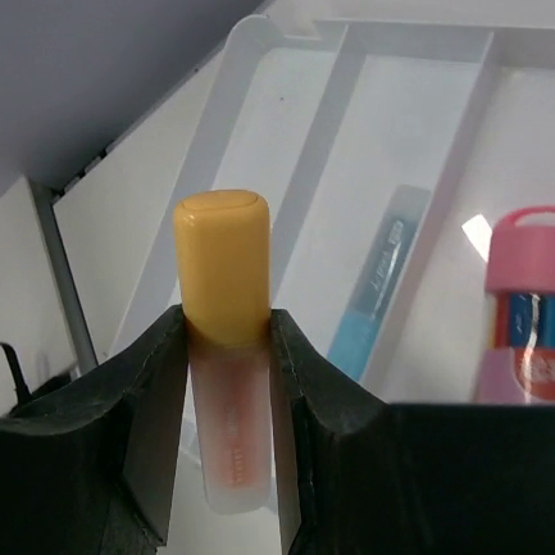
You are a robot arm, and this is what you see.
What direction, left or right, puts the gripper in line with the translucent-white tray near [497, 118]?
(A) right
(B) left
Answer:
A
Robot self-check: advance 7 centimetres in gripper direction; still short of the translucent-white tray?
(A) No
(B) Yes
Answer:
B
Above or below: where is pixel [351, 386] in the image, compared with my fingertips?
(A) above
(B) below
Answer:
B
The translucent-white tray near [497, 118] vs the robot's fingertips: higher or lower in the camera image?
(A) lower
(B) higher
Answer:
B
